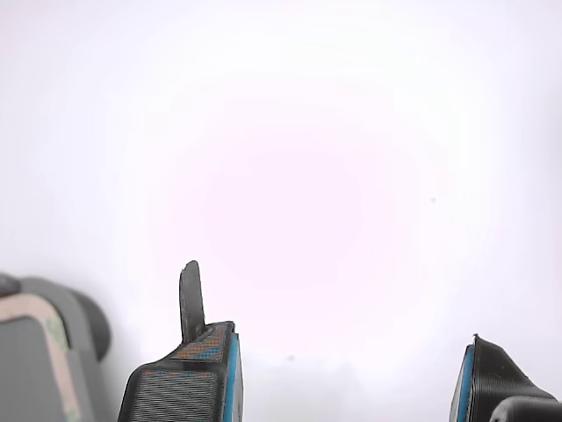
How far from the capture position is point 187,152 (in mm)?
348

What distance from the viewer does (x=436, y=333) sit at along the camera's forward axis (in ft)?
1.087

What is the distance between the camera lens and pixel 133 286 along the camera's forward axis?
332 mm

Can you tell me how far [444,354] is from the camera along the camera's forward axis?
0.329 metres

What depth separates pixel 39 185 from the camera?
34.2 centimetres

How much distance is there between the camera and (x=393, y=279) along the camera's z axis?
1.106 feet

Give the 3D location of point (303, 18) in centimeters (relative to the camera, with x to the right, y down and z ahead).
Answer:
(0.8, -13.1, 36.7)

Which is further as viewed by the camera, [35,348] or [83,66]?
[83,66]

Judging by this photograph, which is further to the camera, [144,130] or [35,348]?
[144,130]

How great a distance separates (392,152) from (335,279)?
8.2 centimetres

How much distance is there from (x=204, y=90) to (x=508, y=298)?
221mm

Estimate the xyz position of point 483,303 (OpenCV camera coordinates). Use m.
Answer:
(0.112, 0.046, 0.335)

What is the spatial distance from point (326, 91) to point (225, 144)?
0.068 m

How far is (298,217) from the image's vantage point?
0.343 metres

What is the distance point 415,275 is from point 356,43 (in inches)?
5.83

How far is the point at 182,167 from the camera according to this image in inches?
13.64

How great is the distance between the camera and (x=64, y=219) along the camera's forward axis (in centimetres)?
33.8

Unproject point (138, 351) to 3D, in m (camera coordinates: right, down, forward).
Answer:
(-0.086, 0.071, 0.324)

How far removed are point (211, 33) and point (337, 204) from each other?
0.135 metres

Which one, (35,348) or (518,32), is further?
(518,32)

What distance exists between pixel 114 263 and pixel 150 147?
2.82 inches
